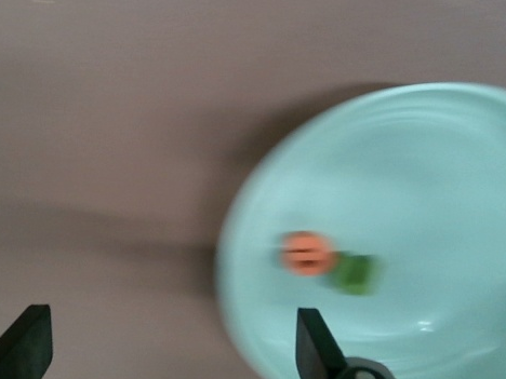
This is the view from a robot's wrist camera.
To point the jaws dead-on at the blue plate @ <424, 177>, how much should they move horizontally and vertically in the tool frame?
Right: 13.1 centimetres, then up: 4.6 centimetres.
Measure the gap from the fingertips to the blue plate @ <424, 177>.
15.4 centimetres.
